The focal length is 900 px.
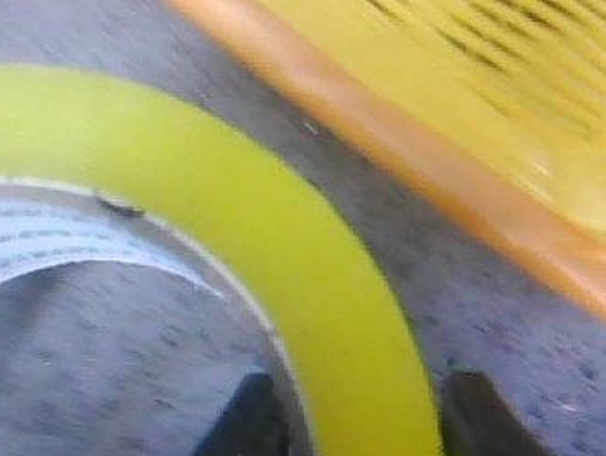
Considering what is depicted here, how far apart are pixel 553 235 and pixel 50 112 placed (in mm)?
83

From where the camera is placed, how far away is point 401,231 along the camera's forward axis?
218 mm

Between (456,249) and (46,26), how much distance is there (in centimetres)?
12.3

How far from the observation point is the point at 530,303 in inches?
8.26

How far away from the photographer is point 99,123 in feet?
0.372

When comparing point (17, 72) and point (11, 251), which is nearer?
point (17, 72)

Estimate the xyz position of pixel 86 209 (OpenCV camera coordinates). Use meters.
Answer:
(-0.027, -0.002, 0.113)

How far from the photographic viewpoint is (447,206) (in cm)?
15.5

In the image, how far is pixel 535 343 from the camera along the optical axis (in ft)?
0.681

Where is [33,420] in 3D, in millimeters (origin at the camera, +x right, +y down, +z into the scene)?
(-64, 46, 220)

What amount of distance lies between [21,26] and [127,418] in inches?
4.24

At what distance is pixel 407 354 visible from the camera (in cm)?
10.7

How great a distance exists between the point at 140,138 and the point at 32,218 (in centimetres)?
2.3

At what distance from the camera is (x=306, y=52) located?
160 mm

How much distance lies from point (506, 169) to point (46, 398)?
127 mm

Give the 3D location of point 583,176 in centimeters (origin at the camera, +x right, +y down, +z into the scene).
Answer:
(5.5, -1.0, 17.5)

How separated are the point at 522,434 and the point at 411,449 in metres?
0.014

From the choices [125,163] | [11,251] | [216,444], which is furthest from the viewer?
[11,251]

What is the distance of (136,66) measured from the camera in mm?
238

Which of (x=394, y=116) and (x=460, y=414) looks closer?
(x=460, y=414)

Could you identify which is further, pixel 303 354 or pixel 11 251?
pixel 11 251

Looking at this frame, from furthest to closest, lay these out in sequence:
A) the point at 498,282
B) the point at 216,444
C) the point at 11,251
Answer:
the point at 498,282 → the point at 11,251 → the point at 216,444

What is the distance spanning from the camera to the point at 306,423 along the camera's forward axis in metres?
0.103
